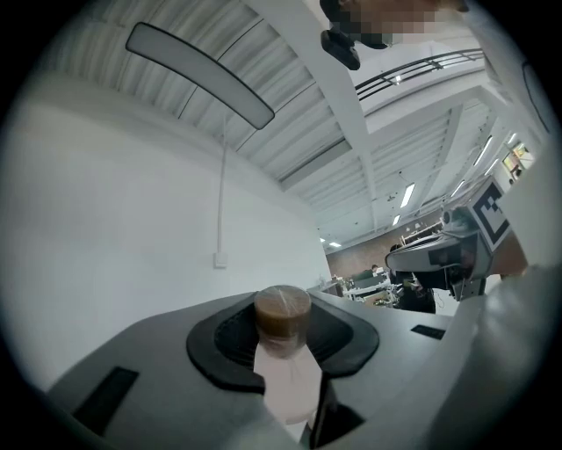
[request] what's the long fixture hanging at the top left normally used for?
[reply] it's normally used to light up the room.
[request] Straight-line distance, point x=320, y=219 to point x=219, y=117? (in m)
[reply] 3.28 meters
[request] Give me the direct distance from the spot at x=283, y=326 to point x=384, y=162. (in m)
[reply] 2.93 meters
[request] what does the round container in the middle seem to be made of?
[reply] it seems to be made of clear plastic or glass.
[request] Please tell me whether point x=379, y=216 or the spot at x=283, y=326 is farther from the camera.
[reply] Point x=379, y=216
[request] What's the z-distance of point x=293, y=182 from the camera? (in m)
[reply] 1.90 meters
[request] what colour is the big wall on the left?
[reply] white
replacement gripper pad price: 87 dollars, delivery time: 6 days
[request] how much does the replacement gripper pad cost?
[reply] 87 dollars
